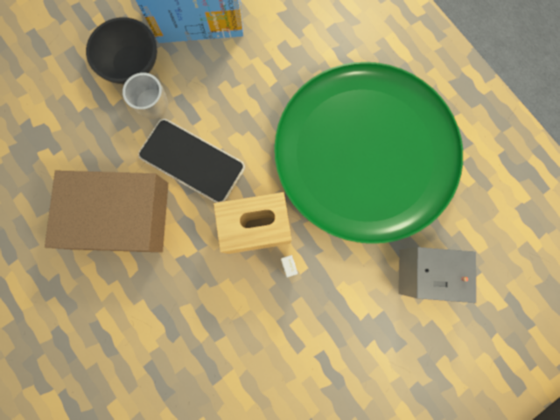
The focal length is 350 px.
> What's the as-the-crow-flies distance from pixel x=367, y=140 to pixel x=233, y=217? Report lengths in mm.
About 233 millimetres
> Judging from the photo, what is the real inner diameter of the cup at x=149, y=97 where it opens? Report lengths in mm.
About 47 millimetres
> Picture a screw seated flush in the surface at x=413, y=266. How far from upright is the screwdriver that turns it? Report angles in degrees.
About 89°
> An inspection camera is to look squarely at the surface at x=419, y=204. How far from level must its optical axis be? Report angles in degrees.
About 74°
